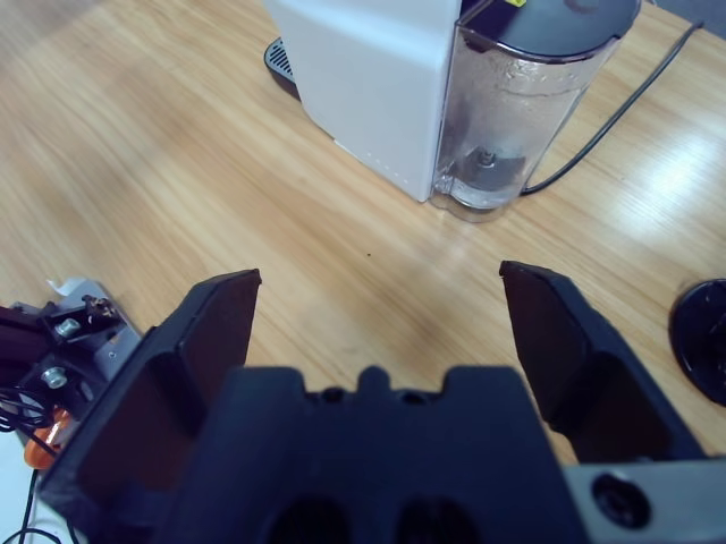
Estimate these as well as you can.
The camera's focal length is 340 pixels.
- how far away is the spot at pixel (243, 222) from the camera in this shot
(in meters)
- The camera is 0.339 meters from the spot at pixel (243, 222).
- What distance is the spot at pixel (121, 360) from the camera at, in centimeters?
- The depth is 29.0 centimeters.
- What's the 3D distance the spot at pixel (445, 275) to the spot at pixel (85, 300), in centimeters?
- Roughly 31.2 centimeters.
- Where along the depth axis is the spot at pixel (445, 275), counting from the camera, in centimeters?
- That's 30.6 centimeters.
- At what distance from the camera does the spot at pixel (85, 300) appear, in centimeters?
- About 28.4 centimeters from the camera.
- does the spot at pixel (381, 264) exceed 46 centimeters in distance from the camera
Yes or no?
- No.
